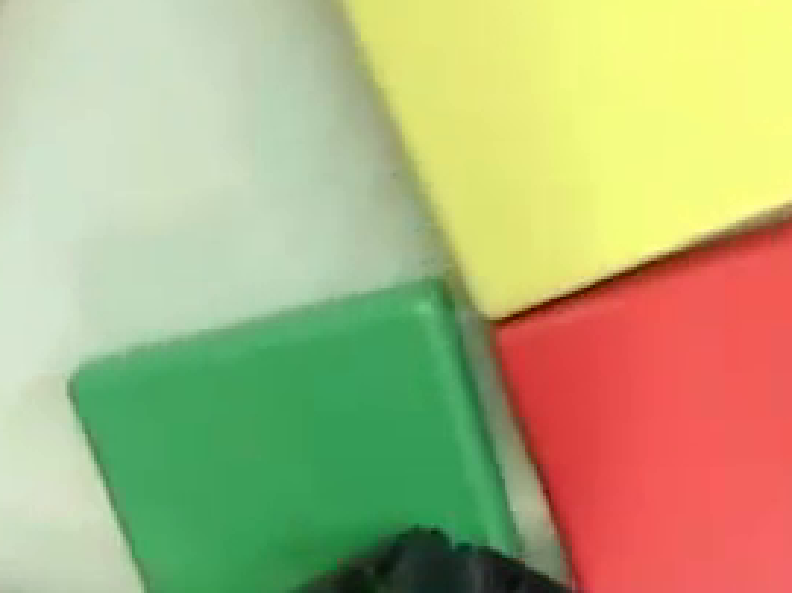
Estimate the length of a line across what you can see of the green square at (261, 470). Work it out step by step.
Actual size ≈ 3.5 cm
Endpoints: (121, 520), (476, 396)
Apparent size = √((476 - 121)² + (520 - 396)²) = 376 px
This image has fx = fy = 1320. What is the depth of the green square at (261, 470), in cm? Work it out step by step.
Depth = focal length × actual size / apparent size = 1320 × 3.5 / 376 = 12.3 cm
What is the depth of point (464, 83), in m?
0.111
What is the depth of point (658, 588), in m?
0.123
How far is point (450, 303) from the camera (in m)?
0.121
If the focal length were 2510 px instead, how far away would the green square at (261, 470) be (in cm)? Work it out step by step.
Depth = focal length × actual size / apparent size = 2510 × 3.5 / 376 = 23.4 cm
